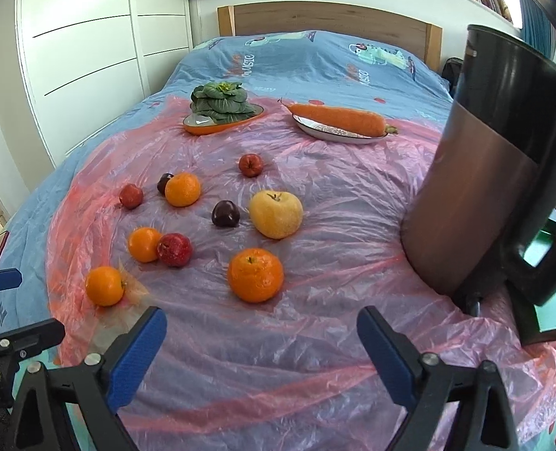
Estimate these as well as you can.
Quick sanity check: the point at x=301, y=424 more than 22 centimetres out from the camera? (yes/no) no
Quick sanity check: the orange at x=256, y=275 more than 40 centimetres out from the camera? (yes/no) no
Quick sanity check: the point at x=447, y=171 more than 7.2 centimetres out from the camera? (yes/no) yes
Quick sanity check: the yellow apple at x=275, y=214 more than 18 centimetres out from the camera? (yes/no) yes
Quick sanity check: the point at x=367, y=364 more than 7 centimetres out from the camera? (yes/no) yes
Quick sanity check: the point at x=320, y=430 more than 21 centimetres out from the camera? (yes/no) no
